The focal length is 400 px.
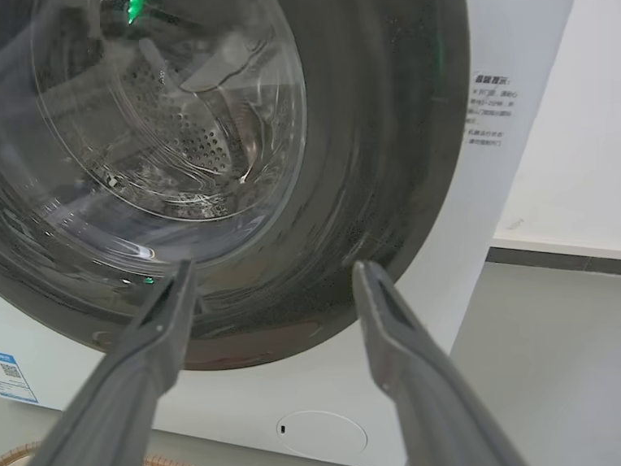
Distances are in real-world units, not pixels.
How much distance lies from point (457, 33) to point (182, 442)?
593 millimetres

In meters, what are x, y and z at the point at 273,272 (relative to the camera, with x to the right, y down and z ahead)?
(-0.033, 0.034, 0.345)

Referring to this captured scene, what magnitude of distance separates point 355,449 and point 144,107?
46.4cm

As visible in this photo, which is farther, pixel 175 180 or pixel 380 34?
pixel 175 180

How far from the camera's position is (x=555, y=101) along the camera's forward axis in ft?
2.625

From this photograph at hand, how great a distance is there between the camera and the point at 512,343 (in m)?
0.777

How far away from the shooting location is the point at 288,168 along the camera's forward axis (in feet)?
1.044

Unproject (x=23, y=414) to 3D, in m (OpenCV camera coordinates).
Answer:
(-0.455, 0.288, 0.572)

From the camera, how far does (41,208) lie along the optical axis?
38.8 cm

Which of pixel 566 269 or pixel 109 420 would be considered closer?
pixel 109 420

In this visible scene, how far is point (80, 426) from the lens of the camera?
62 mm

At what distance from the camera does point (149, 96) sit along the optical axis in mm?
362

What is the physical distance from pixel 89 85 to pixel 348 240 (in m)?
0.283

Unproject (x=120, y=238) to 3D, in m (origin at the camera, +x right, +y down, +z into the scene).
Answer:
(-0.205, 0.006, 0.413)

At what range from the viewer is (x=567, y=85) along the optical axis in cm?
78.6

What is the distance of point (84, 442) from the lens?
0.060m

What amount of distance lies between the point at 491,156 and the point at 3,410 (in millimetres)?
754

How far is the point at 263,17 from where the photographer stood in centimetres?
29.5

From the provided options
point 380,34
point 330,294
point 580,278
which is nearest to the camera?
point 380,34

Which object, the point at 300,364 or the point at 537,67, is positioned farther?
the point at 300,364

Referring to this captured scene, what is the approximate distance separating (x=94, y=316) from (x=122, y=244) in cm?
8.4

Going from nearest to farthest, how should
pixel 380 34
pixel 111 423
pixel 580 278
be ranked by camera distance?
pixel 111 423
pixel 380 34
pixel 580 278

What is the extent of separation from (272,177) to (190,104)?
0.105 meters
